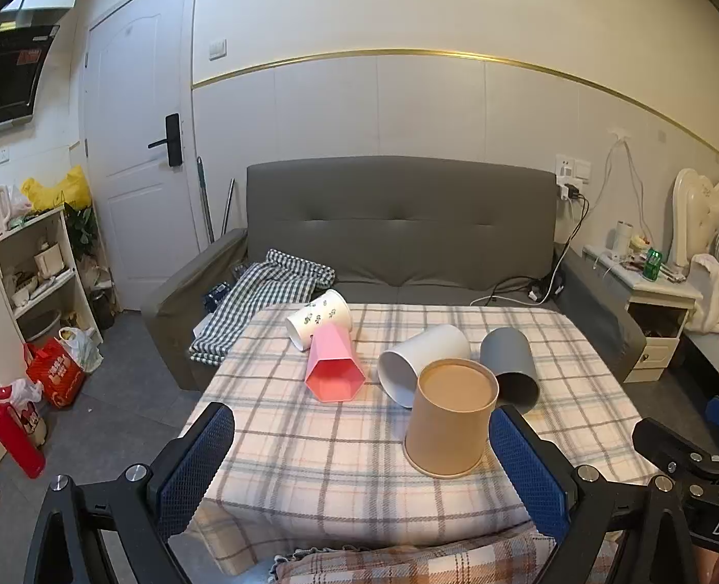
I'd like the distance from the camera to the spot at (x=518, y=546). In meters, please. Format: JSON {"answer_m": 0.154}
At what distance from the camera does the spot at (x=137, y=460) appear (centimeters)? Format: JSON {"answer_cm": 74.4}
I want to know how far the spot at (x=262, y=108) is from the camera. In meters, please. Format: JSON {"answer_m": 1.070}
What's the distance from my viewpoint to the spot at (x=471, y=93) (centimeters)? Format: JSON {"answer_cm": 94.2}
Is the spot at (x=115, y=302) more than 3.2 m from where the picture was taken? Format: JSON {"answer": false}
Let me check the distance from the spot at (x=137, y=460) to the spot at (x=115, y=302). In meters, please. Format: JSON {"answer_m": 1.317}
